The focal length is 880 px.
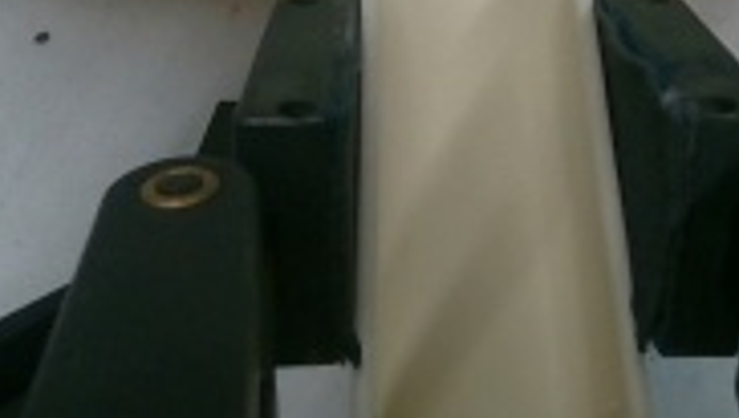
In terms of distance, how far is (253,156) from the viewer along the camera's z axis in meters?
0.07

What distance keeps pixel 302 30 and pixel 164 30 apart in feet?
0.17

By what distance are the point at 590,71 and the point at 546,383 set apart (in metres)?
0.04

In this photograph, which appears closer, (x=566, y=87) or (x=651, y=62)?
(x=651, y=62)

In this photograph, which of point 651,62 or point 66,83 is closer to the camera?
point 651,62

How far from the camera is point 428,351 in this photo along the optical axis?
0.349 feet

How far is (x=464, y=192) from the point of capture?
108mm

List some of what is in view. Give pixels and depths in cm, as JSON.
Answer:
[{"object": "dustpan handle", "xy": [481, 233], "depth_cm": 10.9}]

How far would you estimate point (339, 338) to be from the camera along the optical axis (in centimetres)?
8.1

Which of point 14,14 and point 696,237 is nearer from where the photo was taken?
point 696,237

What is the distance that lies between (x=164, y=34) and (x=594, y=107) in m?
0.07

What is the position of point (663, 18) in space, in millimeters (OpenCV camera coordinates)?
(30, -20, 88)

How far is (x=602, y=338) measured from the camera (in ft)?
0.34

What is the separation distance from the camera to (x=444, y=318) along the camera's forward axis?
0.11 m

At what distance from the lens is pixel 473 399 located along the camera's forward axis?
0.351 ft

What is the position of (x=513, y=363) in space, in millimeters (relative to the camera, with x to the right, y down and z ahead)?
(18, 18, 108)

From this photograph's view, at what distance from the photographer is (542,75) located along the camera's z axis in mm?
107
